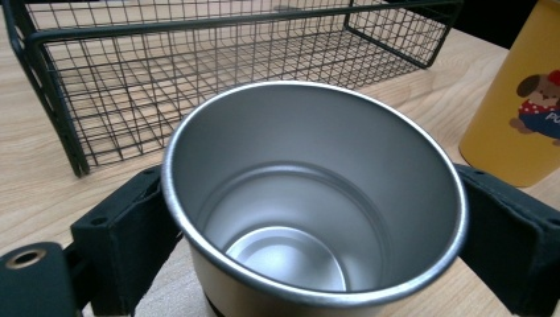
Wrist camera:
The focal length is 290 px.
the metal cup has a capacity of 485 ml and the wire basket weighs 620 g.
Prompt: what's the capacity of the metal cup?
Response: 485 ml

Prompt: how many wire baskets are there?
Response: there's one wire basket.

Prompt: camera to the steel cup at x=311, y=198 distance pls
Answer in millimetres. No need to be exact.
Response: Around 127 mm

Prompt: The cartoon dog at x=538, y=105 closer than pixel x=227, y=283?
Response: No

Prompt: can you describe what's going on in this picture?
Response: a gripper is around an empty metal cup on a wooden table, with a black wire basket behind it and a yellow cup with a cartoon dog off to the right.

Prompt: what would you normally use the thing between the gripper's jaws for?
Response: holding drinks

